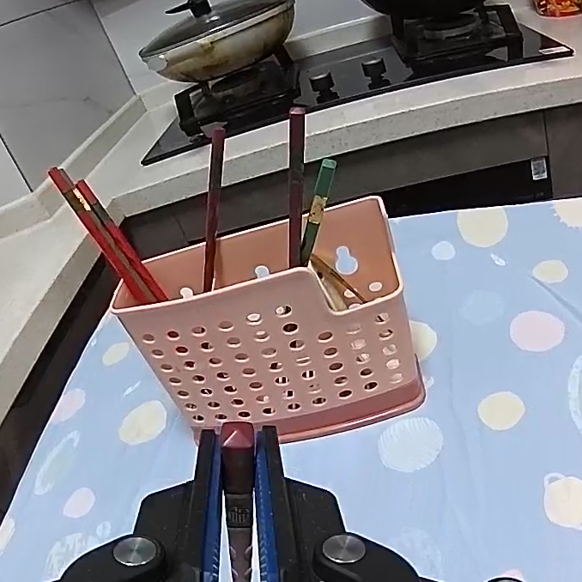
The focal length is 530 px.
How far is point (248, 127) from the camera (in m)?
0.828
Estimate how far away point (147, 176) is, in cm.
83.7
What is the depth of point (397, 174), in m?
0.741
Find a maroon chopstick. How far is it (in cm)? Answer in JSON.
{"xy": [215, 136], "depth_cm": 33.4}
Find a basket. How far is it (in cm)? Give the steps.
Location: (258, 348)
Endpoints: (152, 369), (403, 300)
Apparent span = sqrt((403 - 152)**2 + (369 - 300)**2) = 260 px
Real span ~ 17.6 cm
Depth = focal length * real span / apparent span = 530 * 17.6 / 260 = 35.9 cm
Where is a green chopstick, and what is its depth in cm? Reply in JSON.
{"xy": [315, 217], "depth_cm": 27.6}
